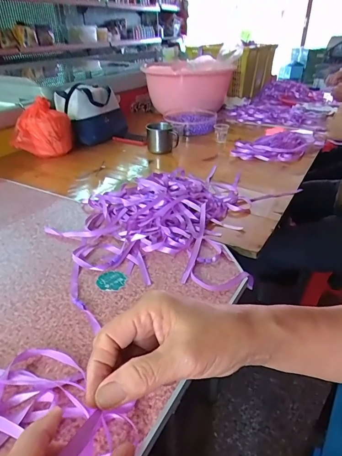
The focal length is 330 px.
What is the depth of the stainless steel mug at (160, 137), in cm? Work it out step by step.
Opposite edges: (146, 137), (179, 137)
Actual span ≈ 10.6 cm
Span in the image = 179 − 146 = 33 px
Depth = focal length × actual span / span in the image = 330 × 10.6 / 33 = 106.0 cm
